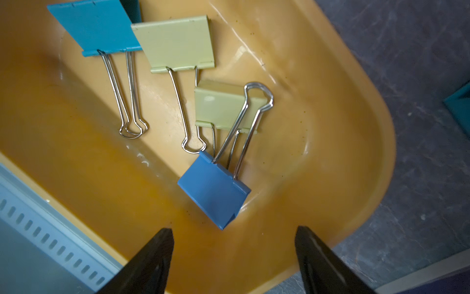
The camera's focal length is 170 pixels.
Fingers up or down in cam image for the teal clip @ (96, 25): Up
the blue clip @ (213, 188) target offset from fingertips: Left 0.02 metres, then up 0.00 metres, then forward 0.04 metres
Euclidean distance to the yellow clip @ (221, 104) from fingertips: 0.08 metres
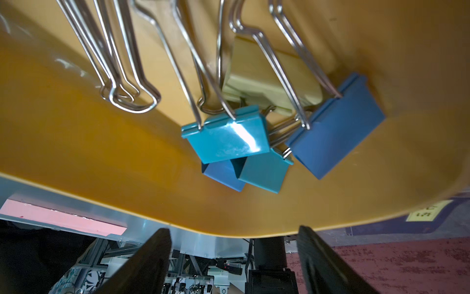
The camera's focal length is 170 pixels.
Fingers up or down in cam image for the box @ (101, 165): Up
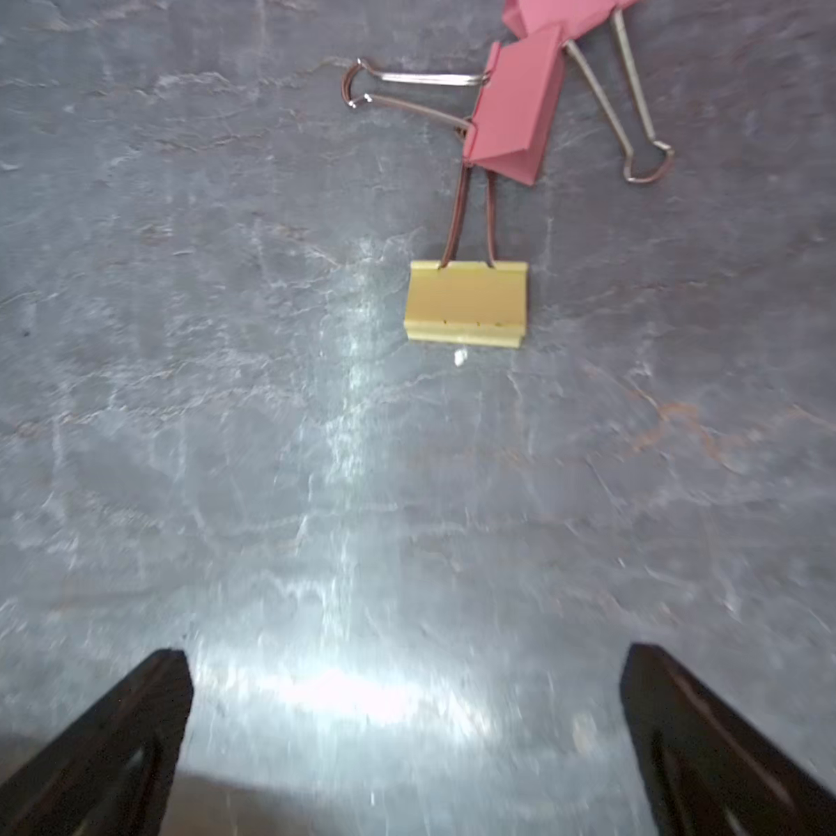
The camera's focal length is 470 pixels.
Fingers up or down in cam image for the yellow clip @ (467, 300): Up
